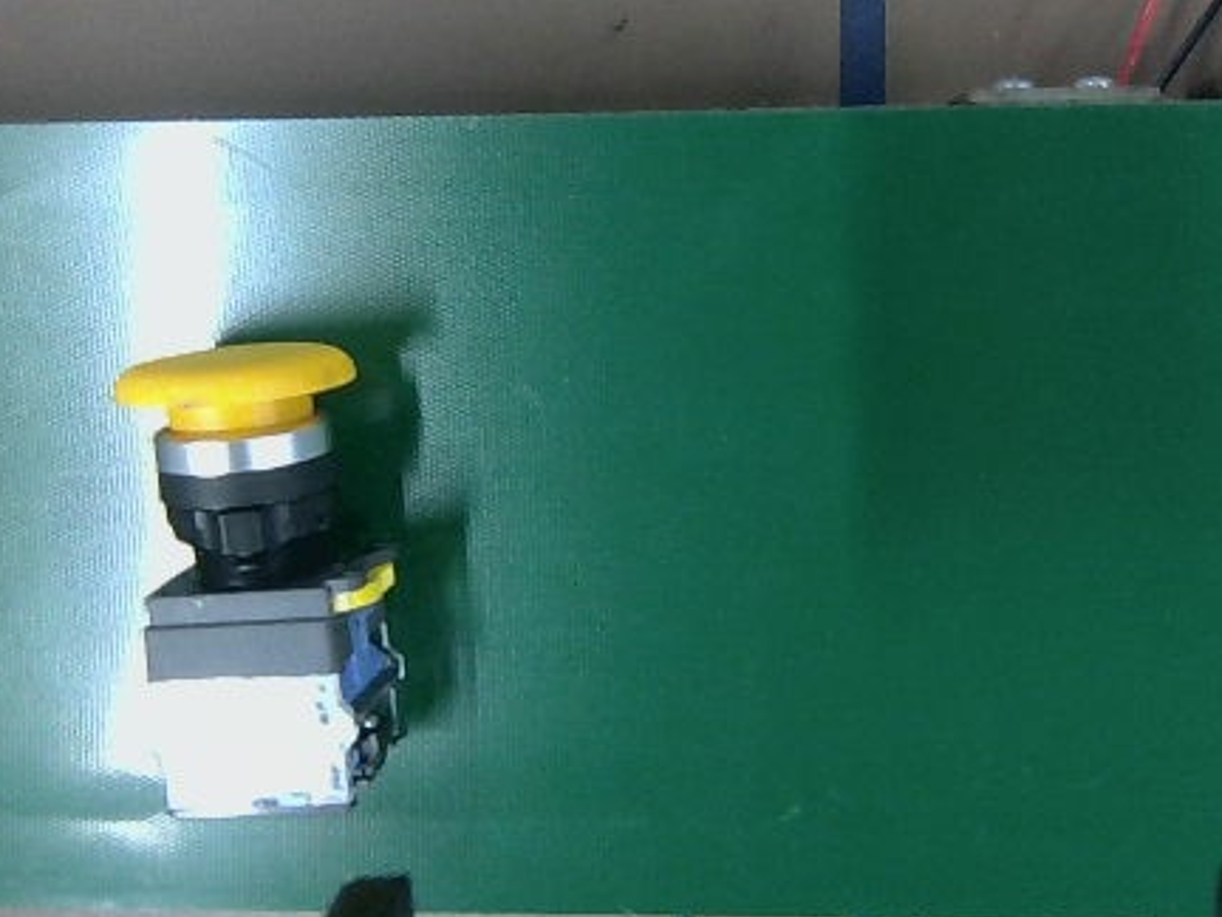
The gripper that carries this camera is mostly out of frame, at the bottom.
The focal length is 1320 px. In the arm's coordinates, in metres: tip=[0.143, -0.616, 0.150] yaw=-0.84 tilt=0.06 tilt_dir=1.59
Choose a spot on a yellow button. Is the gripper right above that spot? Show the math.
Yellow button: pixel (247, 386)
Going straight down, the gripper lands at: (797, 706)
Offset right in the picture ≈ -0.090 m
Offset up in the picture ≈ 0.063 m
Picture right, in the arm's axes = (cos(yaw), sin(yaw)) = (cos(-0.84), sin(-0.84)) = (0.667, -0.745)
Picture up, in the arm's axes = (-sin(yaw), cos(yaw)) = (0.745, 0.667)
Move = offset right × picture right + offset up × picture up = -0.090 × (0.667, -0.745) + 0.063 × (0.745, 0.667) = (-0.013, 0.109) m
New position = tip + move = (0.143, -0.616) + (-0.013, 0.109) = (0.130, -0.507) m
Length of the move = √((-0.013)² + 0.109²) = 0.110 m
Lined up (within 0.02 m)? 0.110 ≥ 0.02, so no
